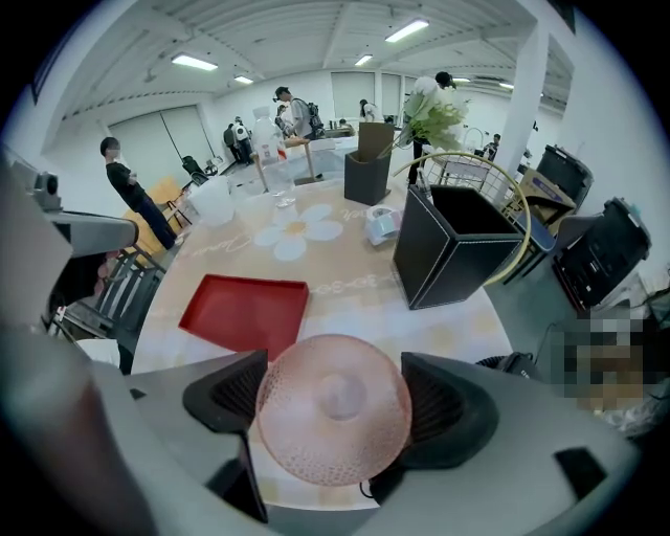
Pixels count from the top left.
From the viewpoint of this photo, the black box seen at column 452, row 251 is 9.9 cm away.
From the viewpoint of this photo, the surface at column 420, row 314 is 17.6 cm away.
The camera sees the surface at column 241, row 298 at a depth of 21.2 cm.
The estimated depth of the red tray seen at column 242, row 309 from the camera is 20.2 cm.
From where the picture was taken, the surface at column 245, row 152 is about 337.7 cm away.
